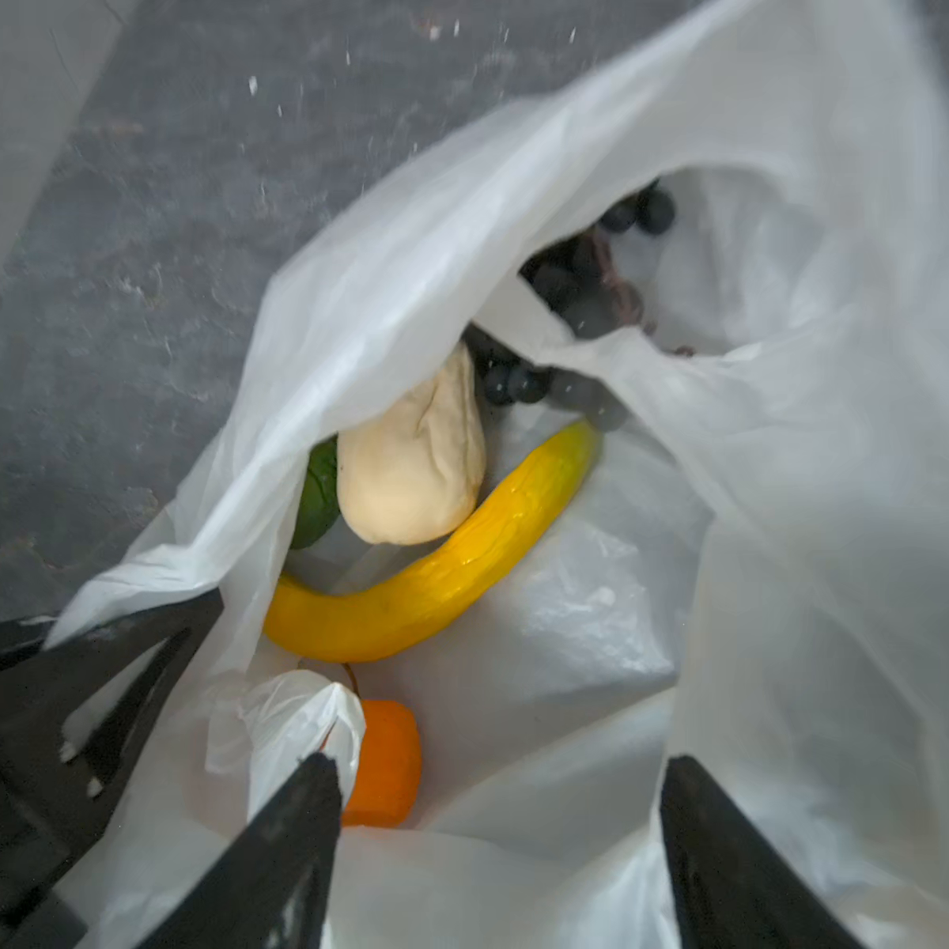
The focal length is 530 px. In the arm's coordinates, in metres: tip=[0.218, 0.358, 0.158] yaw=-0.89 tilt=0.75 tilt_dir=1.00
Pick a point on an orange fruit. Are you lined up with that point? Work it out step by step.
Orange fruit: at (383, 772)
Going straight down, the gripper lands at: (589, 677)
Gap right in the picture ~ -0.083 m
Gap up in the picture ~ -0.034 m
Picture right, in the arm's axes = (cos(yaw), sin(yaw)) = (cos(-0.89), sin(-0.89)) = (0.629, -0.777)
Picture up, in the arm's axes = (-sin(yaw), cos(yaw)) = (0.777, 0.629)
Move = gap right * picture right + gap up * picture up = -0.083 * (0.629, -0.777) + (-0.034) * (0.777, 0.629) = (-0.079, 0.043) m
Goal = tip + move = (0.218, 0.358) + (-0.079, 0.043) = (0.139, 0.401) m
Distance to move = sqrt((-0.079)**2 + 0.043**2) = 0.090 m
Lined up (within 0.02 m)? 0.090 >= 0.02, so no
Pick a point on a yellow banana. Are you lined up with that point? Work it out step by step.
Yellow banana: at (458, 558)
Going straight down, the gripper lands at: (589, 677)
Gap right in the picture ~ -0.050 m
Gap up in the picture ~ 0.047 m
Picture right, in the arm's axes = (cos(yaw), sin(yaw)) = (cos(-0.89), sin(-0.89)) = (0.629, -0.777)
Picture up, in the arm's axes = (-sin(yaw), cos(yaw)) = (0.777, 0.629)
Move = gap right * picture right + gap up * picture up = -0.050 * (0.629, -0.777) + 0.047 * (0.777, 0.629) = (0.005, 0.068) m
Goal = tip + move = (0.218, 0.358) + (0.005, 0.068) = (0.223, 0.426) m
Distance to move = sqrt(0.005**2 + 0.068**2) = 0.068 m
Lined up (within 0.02 m)? 0.068 >= 0.02, so no
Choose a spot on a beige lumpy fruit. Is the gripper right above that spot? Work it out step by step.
Beige lumpy fruit: at (417, 469)
Going straight down, the gripper lands at: (589, 677)
Gap right in the picture ~ -0.062 m
Gap up in the picture ~ 0.080 m
Picture right, in the arm's axes = (cos(yaw), sin(yaw)) = (cos(-0.89), sin(-0.89)) = (0.629, -0.777)
Picture up, in the arm's axes = (-sin(yaw), cos(yaw)) = (0.777, 0.629)
Move = gap right * picture right + gap up * picture up = -0.062 * (0.629, -0.777) + 0.080 * (0.777, 0.629) = (0.023, 0.098) m
Goal = tip + move = (0.218, 0.358) + (0.023, 0.098) = (0.241, 0.456) m
Distance to move = sqrt(0.023**2 + 0.098**2) = 0.101 m
Lined up (within 0.02 m)? 0.101 >= 0.02, so no
